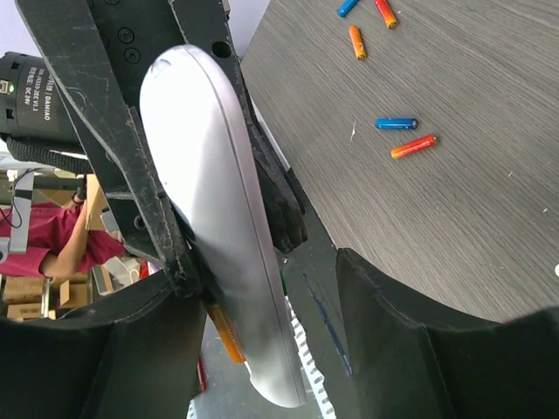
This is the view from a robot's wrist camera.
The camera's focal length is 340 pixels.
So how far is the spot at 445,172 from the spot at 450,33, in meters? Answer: Around 0.123 meters
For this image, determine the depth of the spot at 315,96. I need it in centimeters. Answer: Around 43.5 centimeters
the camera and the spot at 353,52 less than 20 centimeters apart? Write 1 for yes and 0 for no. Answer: 0
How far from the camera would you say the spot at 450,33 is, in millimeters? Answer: Around 296 millimeters
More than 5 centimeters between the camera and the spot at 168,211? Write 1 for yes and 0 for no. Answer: 1
